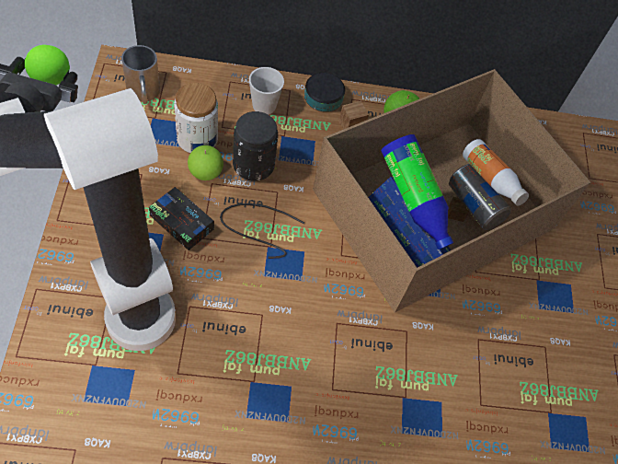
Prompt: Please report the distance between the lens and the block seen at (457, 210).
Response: 1.43 m

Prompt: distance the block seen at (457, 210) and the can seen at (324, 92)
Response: 0.38 m

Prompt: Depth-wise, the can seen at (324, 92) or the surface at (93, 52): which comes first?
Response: The can seen at (324, 92)

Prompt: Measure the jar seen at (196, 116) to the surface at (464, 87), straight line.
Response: 0.52 m

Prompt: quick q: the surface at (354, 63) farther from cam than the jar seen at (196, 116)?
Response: Yep

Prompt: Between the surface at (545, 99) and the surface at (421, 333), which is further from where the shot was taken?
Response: The surface at (545, 99)

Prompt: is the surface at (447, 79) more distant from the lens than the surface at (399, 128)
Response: Yep

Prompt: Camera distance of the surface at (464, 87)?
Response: 1.43 m

